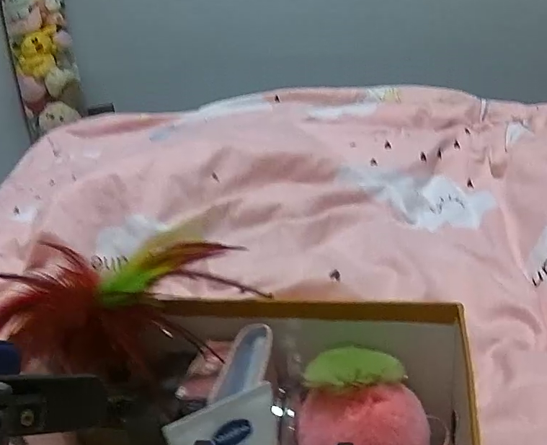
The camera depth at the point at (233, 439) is 24.9 cm.
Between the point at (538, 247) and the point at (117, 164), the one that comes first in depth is the point at (538, 247).
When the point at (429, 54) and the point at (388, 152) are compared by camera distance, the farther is the point at (429, 54).
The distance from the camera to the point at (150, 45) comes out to 212.8 cm.
